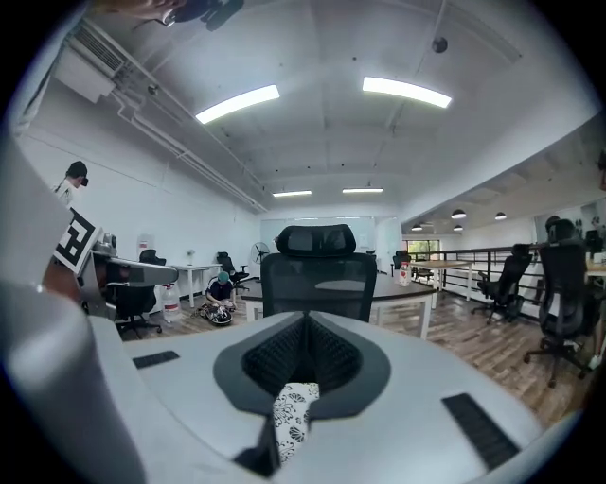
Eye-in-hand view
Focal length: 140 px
Of the surface at column 226, row 121 and the surface at column 292, row 149, the one in front from the camera's view is the surface at column 226, row 121.
Of the surface at column 426, row 178 and the surface at column 389, row 290, the one sitting further away is the surface at column 426, row 178.
The camera sees the surface at column 197, row 176 at a depth of 2.59 m.
Straight-line distance, the surface at column 426, row 178 to the surface at column 295, row 215: 3.86 m.
Along the camera's viewing axis, the surface at column 275, row 200 is 4.84 m out.
Along the camera's viewing axis, the surface at column 295, row 215 is 4.68 m out.
